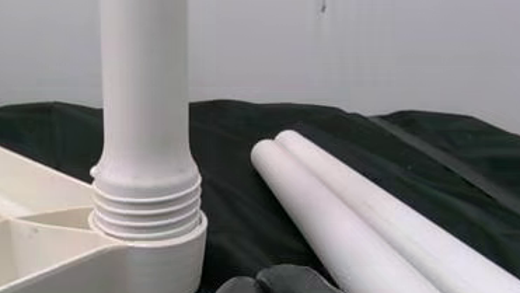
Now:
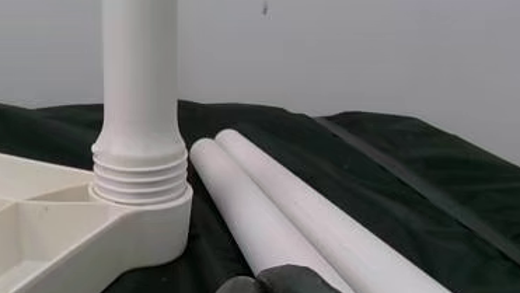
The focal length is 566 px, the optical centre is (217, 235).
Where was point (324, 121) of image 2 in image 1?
[379, 120]
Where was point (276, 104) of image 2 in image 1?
[331, 104]
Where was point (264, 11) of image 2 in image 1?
[317, 10]
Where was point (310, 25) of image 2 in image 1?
[365, 23]
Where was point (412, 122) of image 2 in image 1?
[471, 121]
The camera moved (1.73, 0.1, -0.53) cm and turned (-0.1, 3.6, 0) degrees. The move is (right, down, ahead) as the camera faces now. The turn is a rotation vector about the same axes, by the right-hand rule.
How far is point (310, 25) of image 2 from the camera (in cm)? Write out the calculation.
Match in image 1: (365, 23)
Lens distortion: small
With the camera's turn undone = (365, 23) rotated by (0.1, -3.6, 0) degrees = (328, 25)
Shift in x = 328 - 310 = 18 px
Pixels from centre = 328 - 217 = 111 px
Depth = (focal length * move right - pixels from centre * move ahead) / shift = (566 * 1.73 - 111 * (-0.53)) / 18 = (979.18 - (-58.83)) / 18 = 1038.01 / 18 = 57.7 cm
